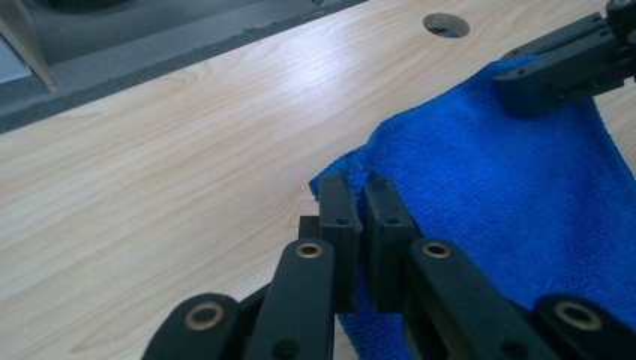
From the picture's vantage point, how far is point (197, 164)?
0.229 meters

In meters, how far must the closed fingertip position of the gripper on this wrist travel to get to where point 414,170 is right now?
0.027

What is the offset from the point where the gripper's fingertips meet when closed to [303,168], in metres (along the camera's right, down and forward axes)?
(-0.020, -0.015, 0.115)

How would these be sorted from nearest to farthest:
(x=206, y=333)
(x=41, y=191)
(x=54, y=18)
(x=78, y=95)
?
(x=206, y=333) → (x=41, y=191) → (x=78, y=95) → (x=54, y=18)

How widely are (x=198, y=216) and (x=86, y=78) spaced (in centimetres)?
127.0

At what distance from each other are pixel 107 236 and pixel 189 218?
4.9 cm

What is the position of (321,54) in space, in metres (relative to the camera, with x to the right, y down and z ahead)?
(0.003, -0.118, 0.307)

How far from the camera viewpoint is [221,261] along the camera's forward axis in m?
0.189

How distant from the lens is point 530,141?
0.149 meters

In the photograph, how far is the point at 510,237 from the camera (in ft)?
0.405

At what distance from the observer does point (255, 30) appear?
1.348 metres

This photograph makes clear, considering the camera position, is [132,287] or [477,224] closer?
[477,224]

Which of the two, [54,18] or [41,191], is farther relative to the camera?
[54,18]

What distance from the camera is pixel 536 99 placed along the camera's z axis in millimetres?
120

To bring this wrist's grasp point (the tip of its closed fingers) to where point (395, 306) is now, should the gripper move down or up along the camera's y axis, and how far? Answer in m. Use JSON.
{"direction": "down", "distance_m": 0.021}

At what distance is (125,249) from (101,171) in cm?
6.7

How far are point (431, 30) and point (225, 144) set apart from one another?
25.2cm

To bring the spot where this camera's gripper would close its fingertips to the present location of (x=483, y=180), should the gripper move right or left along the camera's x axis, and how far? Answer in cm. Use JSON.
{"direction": "right", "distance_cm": 5.5}

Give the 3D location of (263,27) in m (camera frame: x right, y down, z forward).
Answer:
(-0.233, -0.642, 1.366)

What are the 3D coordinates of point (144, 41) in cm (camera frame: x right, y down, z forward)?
(-69.2, -55.3, 128.7)

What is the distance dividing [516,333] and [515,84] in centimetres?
10.1

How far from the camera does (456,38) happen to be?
1.092 feet

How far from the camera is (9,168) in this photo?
223 mm

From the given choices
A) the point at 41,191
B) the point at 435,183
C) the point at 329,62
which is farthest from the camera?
the point at 329,62

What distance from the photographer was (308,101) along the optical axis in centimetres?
26.9

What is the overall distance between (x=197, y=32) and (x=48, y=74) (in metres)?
0.542

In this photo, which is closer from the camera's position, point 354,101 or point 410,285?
point 410,285
